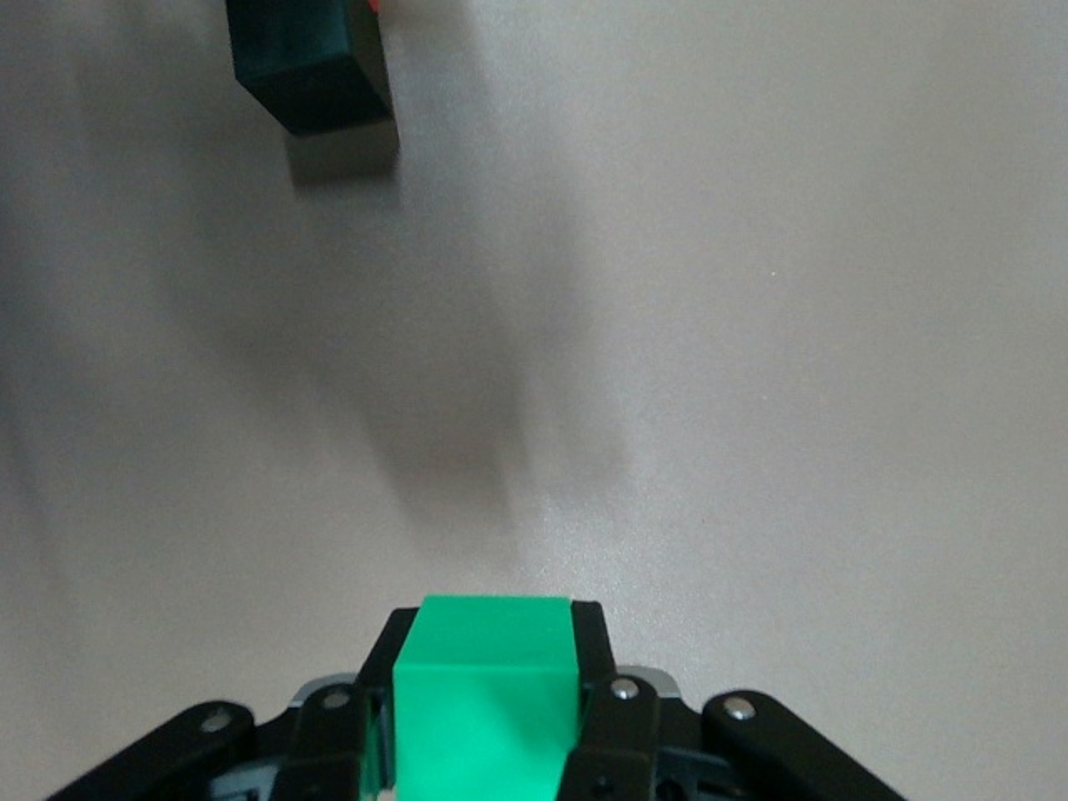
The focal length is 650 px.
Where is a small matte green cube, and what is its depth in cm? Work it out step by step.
Position in the image: (488, 666)
Endpoints: (394, 698), (578, 698)
Span in the image = 578 - 394 = 184 px
Physical span: about 3.3 cm
Depth = focal length * physical span / span in the image = 650 * 3.3 / 184 = 11.7 cm
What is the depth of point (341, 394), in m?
0.229
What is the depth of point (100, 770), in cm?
9.6
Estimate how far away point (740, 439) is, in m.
0.234
